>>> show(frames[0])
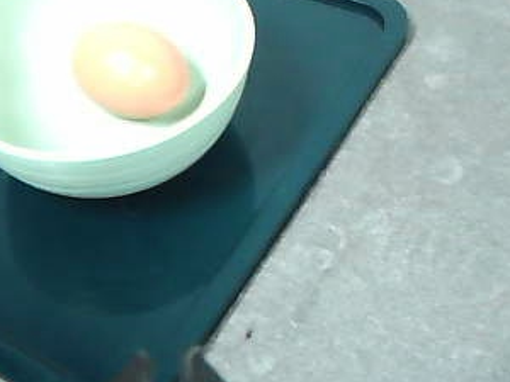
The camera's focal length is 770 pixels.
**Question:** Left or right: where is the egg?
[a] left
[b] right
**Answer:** [a] left

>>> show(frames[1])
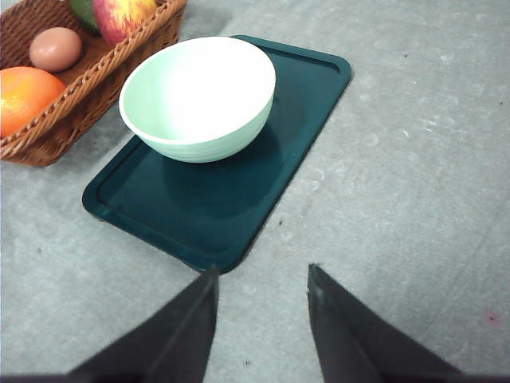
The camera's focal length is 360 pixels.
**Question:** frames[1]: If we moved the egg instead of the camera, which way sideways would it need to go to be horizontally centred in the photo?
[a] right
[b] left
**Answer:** [a] right

